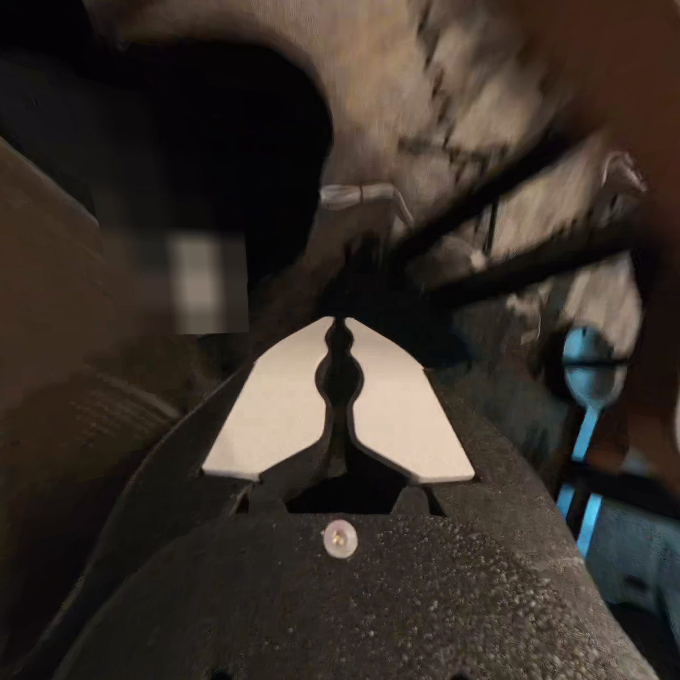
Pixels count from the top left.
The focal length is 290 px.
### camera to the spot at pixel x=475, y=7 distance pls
Maybe 1316 mm.

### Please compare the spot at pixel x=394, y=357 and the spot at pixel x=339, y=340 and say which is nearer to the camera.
The spot at pixel x=394, y=357.

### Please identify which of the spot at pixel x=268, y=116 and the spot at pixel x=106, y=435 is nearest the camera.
The spot at pixel x=106, y=435 is in front.

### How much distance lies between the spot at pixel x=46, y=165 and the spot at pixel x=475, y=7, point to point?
Around 2011 mm.

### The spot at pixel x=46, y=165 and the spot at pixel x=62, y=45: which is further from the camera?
the spot at pixel x=62, y=45

